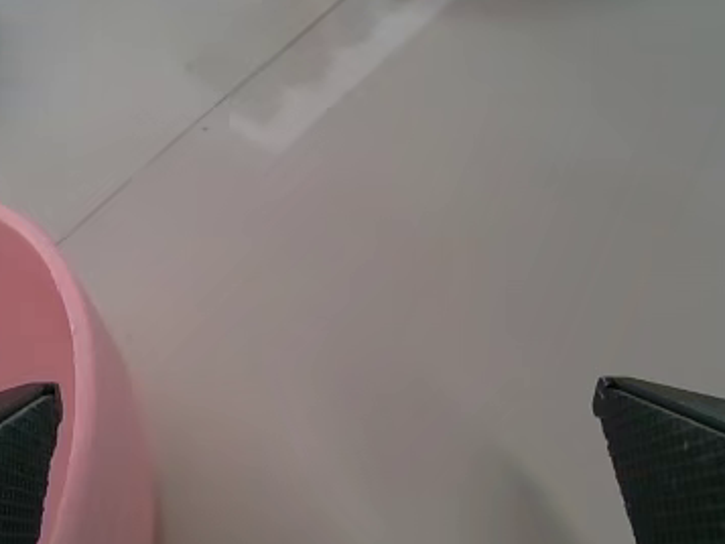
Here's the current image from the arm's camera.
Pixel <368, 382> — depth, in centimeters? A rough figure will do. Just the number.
17
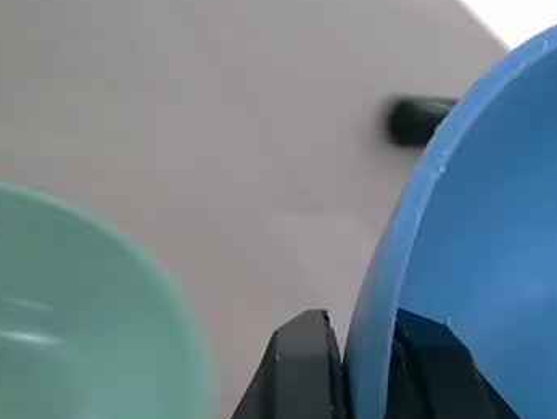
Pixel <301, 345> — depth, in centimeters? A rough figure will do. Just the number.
7
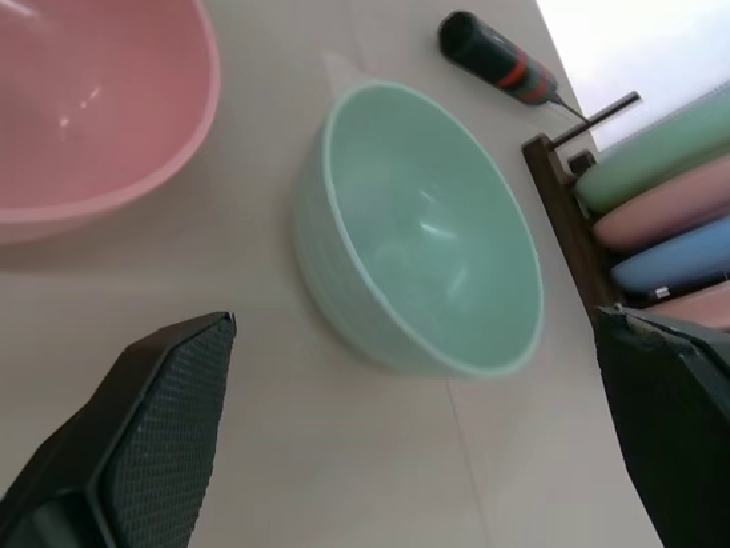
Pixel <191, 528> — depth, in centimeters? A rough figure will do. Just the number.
8
